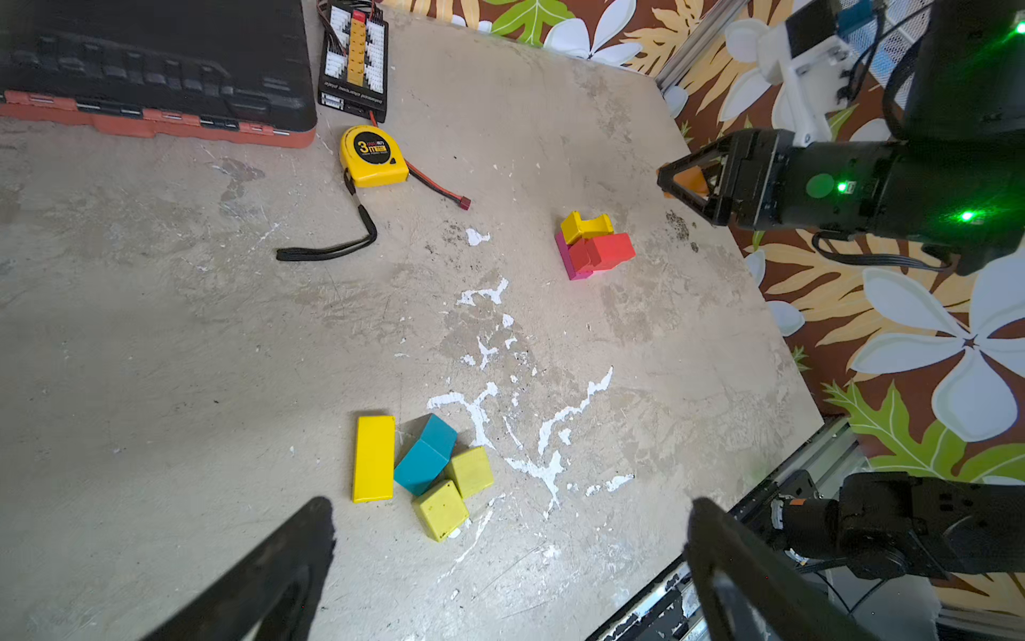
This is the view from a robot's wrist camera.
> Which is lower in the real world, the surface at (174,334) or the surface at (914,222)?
surface at (174,334)
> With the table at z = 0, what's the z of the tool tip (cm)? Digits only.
22.9
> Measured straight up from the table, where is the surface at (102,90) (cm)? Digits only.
4.4
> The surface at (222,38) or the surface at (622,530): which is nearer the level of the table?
surface at (622,530)
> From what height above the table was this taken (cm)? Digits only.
32.5
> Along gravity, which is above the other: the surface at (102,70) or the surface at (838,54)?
surface at (838,54)
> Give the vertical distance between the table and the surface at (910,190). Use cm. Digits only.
28.0
